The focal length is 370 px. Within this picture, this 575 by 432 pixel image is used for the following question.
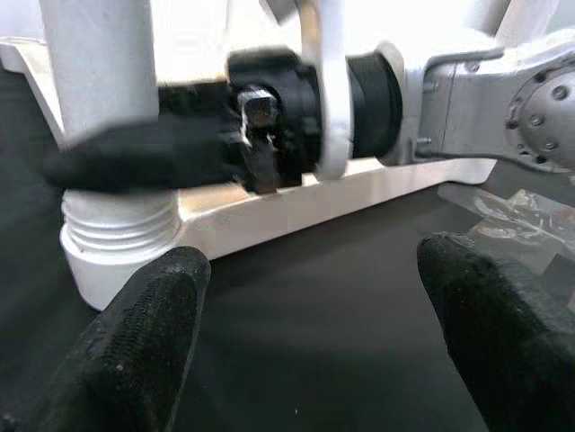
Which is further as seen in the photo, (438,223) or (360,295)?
(438,223)

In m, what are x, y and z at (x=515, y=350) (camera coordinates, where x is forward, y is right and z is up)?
(0.062, 0.040, -0.024)

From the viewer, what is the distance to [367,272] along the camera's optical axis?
0.237 metres

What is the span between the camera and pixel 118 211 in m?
0.150

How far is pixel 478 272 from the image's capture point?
0.074 m

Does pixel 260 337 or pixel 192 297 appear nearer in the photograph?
pixel 192 297

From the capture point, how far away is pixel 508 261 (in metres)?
0.073

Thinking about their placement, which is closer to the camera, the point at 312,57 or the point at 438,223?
the point at 312,57

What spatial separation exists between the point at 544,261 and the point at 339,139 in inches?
9.54

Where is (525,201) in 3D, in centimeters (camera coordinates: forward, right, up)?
(36.3, 24.4, 1.3)

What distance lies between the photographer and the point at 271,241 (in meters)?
0.245

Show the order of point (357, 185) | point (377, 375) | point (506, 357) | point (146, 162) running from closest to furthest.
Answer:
point (506, 357)
point (146, 162)
point (377, 375)
point (357, 185)

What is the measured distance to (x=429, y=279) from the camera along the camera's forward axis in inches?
3.66

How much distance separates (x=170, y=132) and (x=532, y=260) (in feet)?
0.940

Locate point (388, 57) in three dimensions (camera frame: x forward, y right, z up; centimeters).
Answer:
(14.7, 4.3, 6.4)

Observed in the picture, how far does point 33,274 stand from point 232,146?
0.137 meters

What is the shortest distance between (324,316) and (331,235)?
7.4 centimetres

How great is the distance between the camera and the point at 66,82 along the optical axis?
131 millimetres

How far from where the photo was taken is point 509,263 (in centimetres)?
7.2

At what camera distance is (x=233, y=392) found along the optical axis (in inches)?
6.25

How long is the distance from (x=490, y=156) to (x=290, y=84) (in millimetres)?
94

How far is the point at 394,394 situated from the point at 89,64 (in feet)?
0.613

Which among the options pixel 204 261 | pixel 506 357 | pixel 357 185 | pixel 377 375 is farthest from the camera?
pixel 357 185
